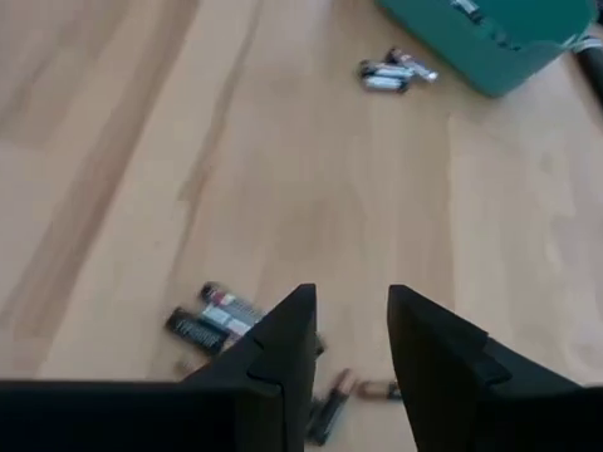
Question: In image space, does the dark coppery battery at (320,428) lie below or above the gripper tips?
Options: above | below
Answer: below

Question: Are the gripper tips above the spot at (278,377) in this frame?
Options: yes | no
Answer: yes

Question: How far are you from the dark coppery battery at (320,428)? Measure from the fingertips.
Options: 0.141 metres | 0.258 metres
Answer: 0.141 metres

